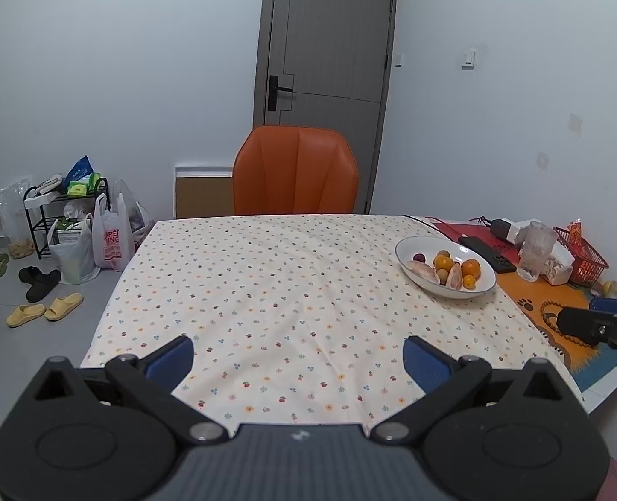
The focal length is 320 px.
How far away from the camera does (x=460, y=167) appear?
1361mm

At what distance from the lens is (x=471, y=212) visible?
4.291ft

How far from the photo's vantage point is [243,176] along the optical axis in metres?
1.148

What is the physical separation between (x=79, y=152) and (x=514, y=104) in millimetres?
2479

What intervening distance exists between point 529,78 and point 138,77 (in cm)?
209.3

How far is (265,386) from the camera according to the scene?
336 millimetres

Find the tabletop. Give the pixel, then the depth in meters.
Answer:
[261,303], 0.474 meters

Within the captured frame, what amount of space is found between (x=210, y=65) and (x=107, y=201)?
1.075 meters

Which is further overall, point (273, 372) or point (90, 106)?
point (90, 106)

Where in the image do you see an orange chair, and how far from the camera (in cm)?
(296, 171), 125.4 cm

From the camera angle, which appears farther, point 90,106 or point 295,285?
point 90,106

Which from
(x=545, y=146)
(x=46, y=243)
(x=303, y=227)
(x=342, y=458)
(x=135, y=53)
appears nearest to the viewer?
(x=342, y=458)

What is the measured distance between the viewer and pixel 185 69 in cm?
165.2

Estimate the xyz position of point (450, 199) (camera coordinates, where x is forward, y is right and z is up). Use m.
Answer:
(1.461, 0.707, 0.261)

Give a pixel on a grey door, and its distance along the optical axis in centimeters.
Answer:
(327, 77), 187.0 centimeters

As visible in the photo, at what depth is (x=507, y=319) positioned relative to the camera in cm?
47.5

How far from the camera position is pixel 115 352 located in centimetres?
34.1

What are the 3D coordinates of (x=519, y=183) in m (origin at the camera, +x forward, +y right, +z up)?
(1.007, 0.814, 0.264)

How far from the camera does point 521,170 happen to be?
99.2 cm

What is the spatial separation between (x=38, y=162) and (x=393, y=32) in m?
2.680
